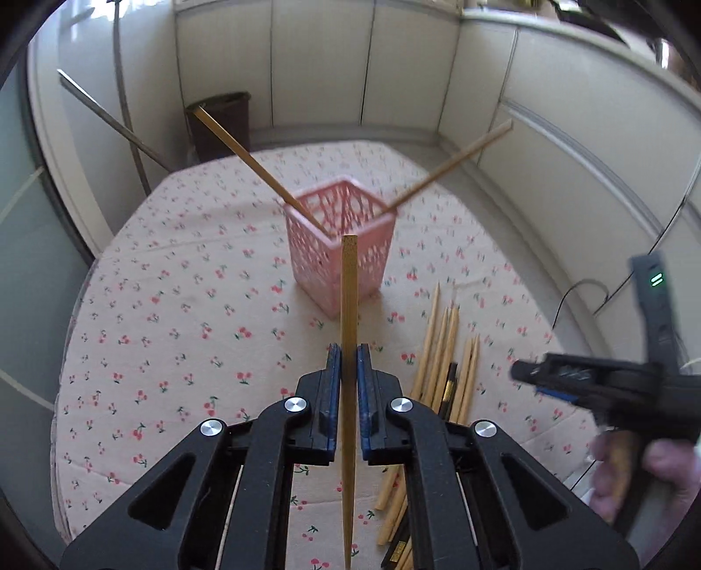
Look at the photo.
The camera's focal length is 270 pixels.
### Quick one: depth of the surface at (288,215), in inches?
8.4 in

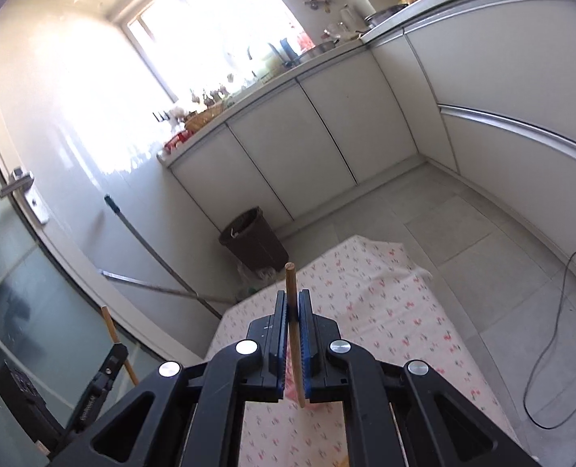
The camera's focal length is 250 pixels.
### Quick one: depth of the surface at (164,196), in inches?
43.1 in

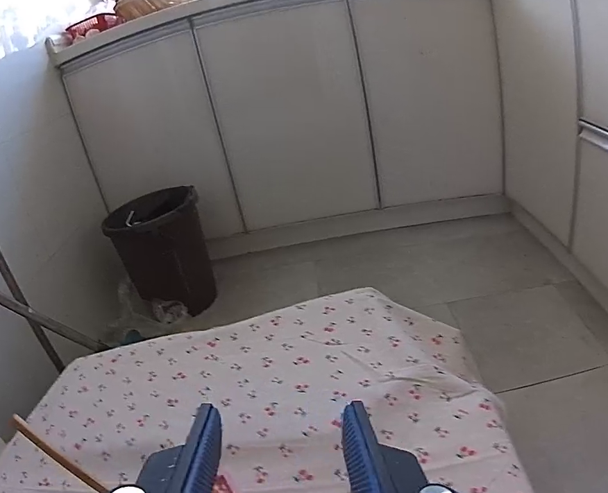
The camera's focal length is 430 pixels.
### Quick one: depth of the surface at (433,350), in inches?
20.1 in

